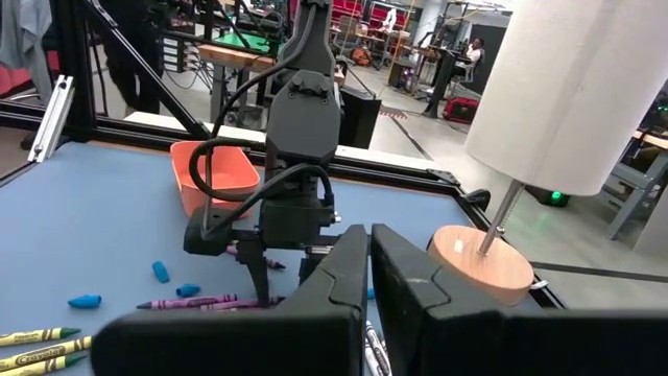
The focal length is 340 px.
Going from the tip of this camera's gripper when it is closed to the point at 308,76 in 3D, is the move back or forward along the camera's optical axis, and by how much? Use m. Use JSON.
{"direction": "forward", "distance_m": 0.166}

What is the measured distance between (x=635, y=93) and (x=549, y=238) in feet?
9.24

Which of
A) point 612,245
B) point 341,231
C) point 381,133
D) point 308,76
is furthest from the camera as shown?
point 381,133

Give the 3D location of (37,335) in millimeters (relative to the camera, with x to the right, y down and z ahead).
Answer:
(-242, 121, 273)

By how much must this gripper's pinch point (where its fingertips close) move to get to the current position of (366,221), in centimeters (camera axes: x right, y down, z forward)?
(4.1, 3.9, 44.6)

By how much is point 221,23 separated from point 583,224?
11.426 ft

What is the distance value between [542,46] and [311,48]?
0.728 feet

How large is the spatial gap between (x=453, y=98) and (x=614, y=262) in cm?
306.6

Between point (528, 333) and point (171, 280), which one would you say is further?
point (171, 280)

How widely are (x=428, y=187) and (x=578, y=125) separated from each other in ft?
1.33

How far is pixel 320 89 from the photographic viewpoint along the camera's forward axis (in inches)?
10.73

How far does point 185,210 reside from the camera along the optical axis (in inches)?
17.97

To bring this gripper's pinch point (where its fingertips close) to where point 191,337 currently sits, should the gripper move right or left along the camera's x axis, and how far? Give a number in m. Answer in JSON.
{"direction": "left", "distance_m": 0.025}

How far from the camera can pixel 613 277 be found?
2.36 meters

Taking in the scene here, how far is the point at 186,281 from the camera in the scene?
0.36 metres

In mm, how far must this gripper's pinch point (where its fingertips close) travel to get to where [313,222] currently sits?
173

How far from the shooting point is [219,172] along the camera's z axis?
0.56 m

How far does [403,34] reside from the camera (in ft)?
15.69

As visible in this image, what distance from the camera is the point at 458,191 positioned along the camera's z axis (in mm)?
714

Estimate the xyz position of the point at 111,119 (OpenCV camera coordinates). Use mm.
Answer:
(-433, -130, 648)

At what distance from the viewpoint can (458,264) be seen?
17.37 inches

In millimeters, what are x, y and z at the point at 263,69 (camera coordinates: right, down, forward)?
(-391, -639, 1841)

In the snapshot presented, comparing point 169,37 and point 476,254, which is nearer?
point 476,254

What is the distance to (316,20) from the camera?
0.33 m

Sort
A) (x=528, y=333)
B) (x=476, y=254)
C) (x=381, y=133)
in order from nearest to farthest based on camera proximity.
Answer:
(x=528, y=333) < (x=476, y=254) < (x=381, y=133)

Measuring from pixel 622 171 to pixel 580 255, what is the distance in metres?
1.04
